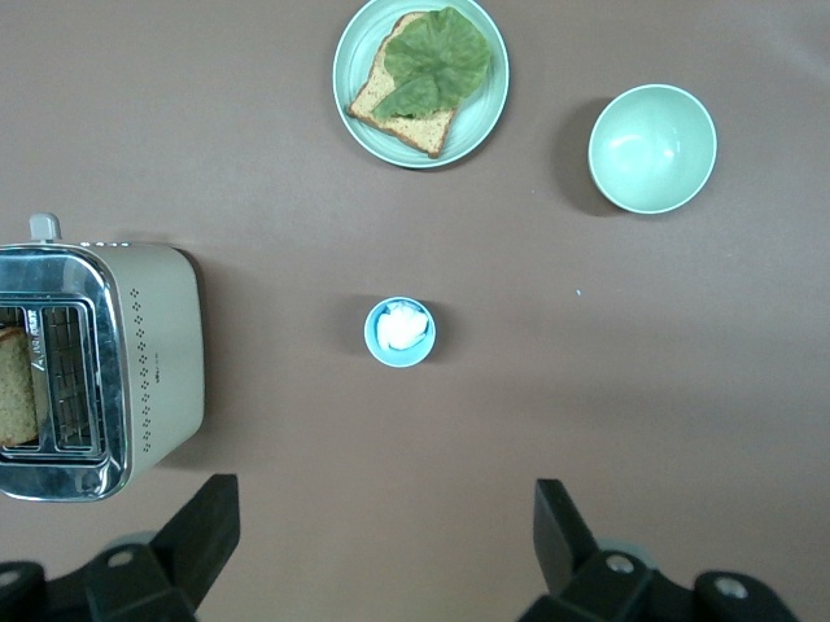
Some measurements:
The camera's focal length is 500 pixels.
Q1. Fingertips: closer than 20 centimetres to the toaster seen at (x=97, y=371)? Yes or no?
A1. No

